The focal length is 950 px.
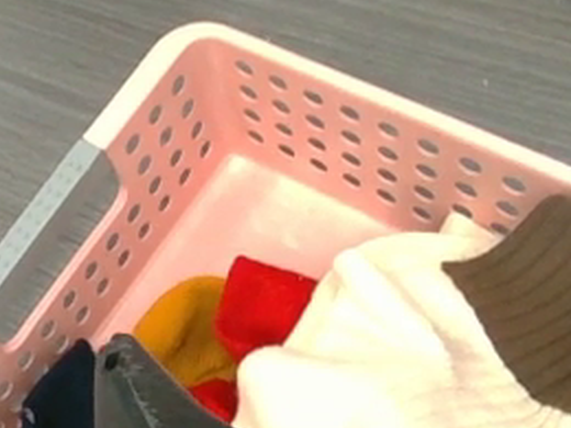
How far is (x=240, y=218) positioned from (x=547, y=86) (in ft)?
0.447

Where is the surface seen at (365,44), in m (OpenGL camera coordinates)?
(0.033, 0.076, -0.454)

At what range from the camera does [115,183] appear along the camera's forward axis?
0.361m

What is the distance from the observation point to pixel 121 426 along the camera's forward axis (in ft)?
0.349

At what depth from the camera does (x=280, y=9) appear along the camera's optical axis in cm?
46.8

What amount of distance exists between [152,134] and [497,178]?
0.122 meters

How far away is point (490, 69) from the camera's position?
0.442 meters

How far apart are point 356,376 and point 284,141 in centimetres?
13.2

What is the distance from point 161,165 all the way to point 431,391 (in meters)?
0.146

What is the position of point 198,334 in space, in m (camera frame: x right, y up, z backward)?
(-0.033, -0.046, -0.363)

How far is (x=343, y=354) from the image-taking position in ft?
1.023

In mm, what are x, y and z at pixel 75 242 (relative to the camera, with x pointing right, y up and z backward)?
(-91, -12, -410)

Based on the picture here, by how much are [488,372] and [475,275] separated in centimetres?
3.0

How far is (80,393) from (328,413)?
0.376 ft

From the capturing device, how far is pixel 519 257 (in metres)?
0.311

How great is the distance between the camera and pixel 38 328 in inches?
14.05

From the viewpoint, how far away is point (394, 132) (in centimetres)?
35.1

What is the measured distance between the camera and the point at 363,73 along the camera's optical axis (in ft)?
1.470
